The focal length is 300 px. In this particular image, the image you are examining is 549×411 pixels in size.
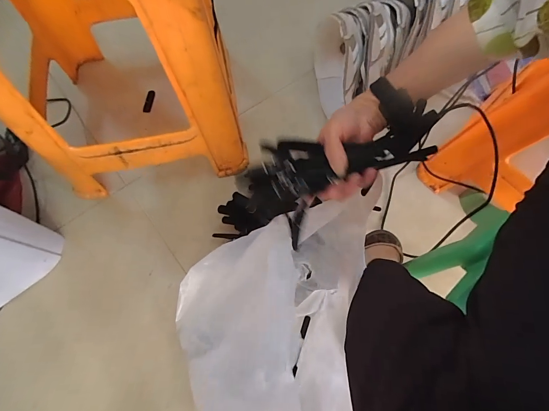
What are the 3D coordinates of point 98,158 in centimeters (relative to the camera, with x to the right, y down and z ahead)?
(-30.6, -8.1, 52.6)

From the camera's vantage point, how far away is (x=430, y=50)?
1.067 ft

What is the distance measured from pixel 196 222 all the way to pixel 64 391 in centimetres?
36.8

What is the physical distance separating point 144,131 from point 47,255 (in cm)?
32.8

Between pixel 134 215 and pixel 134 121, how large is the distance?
0.25 m

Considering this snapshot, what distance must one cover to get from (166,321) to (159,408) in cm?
14.4

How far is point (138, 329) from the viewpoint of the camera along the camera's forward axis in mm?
569

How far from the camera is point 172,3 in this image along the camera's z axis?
0.33 m

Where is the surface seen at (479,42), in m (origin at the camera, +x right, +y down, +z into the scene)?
(0.211, -0.168, 0.312)

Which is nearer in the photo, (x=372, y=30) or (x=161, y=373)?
(x=161, y=373)

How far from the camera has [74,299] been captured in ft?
1.93

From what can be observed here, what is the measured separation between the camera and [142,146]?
1.726 feet

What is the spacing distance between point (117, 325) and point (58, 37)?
619 mm

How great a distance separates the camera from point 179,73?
0.41 metres

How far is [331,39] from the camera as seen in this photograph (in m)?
0.76

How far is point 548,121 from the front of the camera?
444 millimetres

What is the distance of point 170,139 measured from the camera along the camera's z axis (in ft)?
1.73

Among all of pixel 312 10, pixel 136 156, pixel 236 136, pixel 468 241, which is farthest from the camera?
pixel 312 10

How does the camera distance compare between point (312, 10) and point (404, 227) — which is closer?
point (404, 227)

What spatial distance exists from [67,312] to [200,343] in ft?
0.96

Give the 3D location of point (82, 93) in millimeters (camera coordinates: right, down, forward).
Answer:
(-470, -273, 740)

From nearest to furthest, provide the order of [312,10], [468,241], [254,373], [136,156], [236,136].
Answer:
[254,373], [468,241], [136,156], [236,136], [312,10]

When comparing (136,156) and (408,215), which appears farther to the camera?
(408,215)
